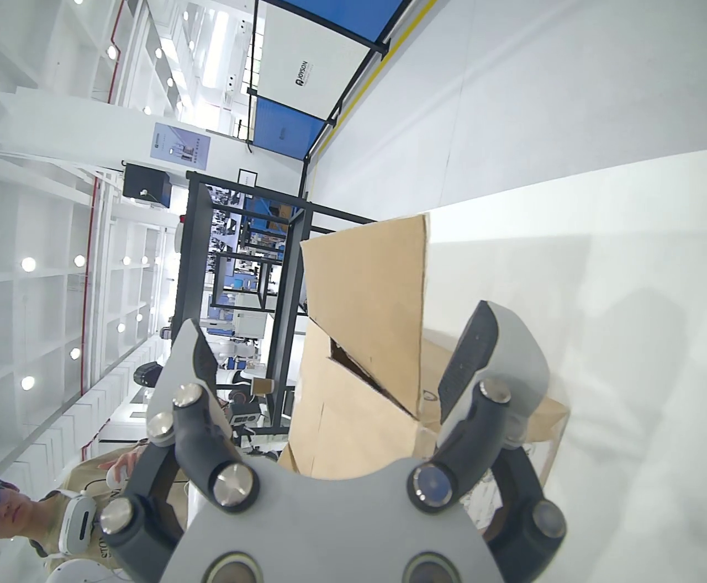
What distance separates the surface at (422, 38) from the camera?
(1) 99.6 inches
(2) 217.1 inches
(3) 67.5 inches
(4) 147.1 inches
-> (3)
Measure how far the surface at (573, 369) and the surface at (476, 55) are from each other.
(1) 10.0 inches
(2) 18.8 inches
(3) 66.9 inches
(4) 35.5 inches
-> (3)
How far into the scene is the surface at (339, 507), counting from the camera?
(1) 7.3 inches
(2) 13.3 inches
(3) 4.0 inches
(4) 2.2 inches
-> (4)
